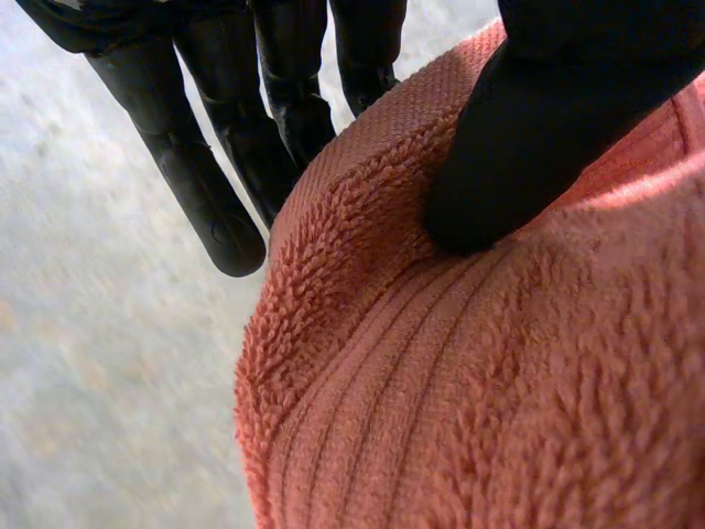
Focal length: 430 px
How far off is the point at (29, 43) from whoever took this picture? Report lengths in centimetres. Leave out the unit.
70.0
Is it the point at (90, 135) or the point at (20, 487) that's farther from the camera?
point at (90, 135)
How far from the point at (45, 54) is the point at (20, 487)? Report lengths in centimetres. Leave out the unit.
65.9
